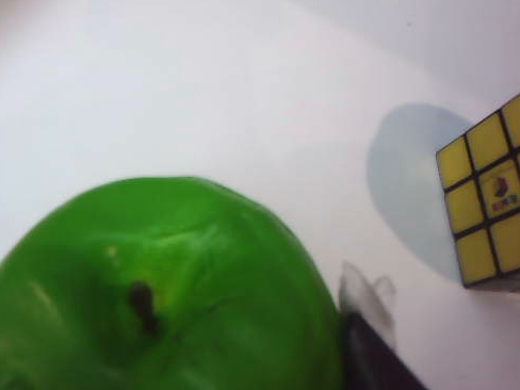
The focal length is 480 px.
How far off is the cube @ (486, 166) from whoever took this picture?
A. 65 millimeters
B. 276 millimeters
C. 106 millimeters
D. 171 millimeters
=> D
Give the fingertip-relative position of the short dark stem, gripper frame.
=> left: 2 millimeters, up: 10 millimeters, back: 2 millimeters
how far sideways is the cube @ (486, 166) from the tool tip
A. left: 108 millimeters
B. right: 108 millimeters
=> B
